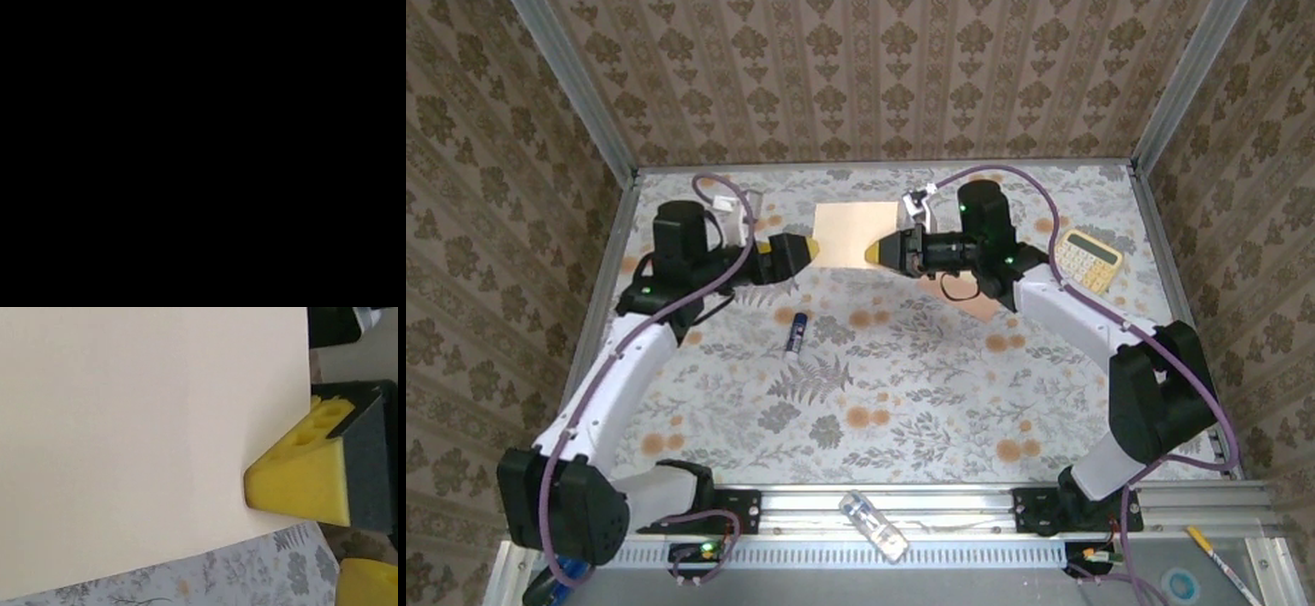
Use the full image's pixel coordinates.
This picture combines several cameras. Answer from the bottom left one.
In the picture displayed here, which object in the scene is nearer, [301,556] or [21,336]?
[21,336]

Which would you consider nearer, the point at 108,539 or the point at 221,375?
the point at 108,539

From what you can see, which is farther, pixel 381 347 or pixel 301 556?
pixel 301 556

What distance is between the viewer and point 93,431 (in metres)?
0.138

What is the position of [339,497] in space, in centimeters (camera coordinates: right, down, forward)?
(5.1, 1.5, 18.3)

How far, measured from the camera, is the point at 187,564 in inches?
20.51

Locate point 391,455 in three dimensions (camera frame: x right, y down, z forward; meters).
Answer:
(0.081, -0.001, 0.211)

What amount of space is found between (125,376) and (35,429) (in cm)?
3.3

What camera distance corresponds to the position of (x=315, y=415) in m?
0.207

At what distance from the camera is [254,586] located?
603 millimetres

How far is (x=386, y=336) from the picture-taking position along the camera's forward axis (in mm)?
224

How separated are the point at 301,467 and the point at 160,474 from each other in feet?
0.185

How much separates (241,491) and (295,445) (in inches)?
1.26

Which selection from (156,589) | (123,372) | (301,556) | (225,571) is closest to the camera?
(123,372)

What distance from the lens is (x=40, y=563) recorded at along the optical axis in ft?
0.428

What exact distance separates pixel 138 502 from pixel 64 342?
0.055 m

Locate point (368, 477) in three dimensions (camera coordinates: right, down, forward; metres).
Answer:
(0.066, 0.008, 0.196)

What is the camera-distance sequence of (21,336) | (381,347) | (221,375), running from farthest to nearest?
(381,347)
(221,375)
(21,336)

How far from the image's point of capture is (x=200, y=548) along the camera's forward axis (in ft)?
0.557

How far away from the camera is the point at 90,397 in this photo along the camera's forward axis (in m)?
0.136

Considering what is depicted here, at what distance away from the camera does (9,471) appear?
0.404 ft

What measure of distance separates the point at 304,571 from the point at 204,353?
1.976 feet
